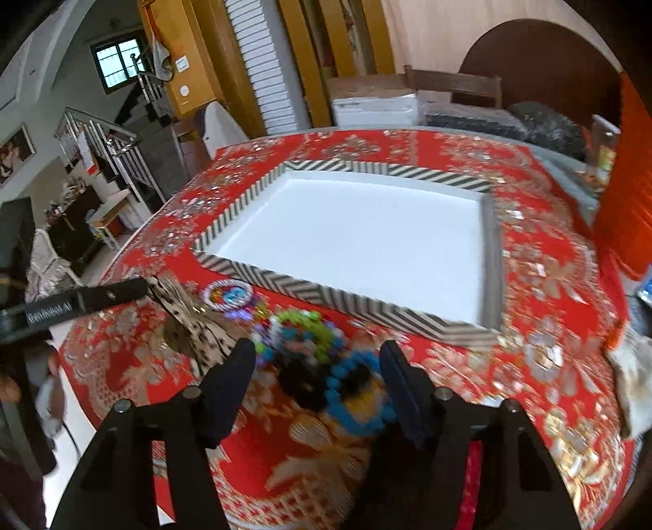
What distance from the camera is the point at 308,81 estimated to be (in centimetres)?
88.8

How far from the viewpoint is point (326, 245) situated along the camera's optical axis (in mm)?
281

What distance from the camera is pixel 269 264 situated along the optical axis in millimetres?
281

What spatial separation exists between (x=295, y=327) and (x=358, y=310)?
2.14 inches

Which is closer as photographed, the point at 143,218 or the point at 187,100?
the point at 187,100

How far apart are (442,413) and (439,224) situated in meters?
0.25

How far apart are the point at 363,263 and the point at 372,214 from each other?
0.08m

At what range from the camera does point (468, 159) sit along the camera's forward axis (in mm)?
372

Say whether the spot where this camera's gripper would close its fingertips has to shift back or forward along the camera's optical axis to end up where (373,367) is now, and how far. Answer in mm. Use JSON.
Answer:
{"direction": "forward", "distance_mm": 40}

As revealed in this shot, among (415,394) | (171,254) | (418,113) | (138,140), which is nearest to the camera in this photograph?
(415,394)

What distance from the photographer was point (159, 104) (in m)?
2.46

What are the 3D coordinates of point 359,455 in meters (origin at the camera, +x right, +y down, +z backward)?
(0.031, 0.122, -0.139)

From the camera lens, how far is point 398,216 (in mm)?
289

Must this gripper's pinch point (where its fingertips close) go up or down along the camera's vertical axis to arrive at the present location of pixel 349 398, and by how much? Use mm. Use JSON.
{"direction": "down", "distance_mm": 47}

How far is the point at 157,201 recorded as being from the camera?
2065mm

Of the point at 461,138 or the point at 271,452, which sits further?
the point at 461,138

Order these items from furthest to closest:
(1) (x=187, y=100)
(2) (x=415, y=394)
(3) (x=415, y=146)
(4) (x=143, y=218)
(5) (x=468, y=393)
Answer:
1. (4) (x=143, y=218)
2. (1) (x=187, y=100)
3. (3) (x=415, y=146)
4. (5) (x=468, y=393)
5. (2) (x=415, y=394)

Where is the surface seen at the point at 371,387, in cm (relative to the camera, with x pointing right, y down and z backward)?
(4.2, 8.1, -17.1)

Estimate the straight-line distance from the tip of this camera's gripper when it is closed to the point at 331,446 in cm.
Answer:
8.4

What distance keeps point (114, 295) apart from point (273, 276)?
0.452 feet

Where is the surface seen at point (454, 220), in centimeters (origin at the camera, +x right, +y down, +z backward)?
(17.1, -7.2, -26.5)

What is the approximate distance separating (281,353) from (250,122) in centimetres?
130.4

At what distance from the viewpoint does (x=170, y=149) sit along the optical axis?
2579mm

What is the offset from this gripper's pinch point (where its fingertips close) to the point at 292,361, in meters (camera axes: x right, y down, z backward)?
(-0.018, 0.028, -0.059)

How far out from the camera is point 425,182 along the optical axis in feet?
1.00

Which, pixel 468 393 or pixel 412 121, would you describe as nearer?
pixel 468 393

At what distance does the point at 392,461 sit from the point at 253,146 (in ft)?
2.50
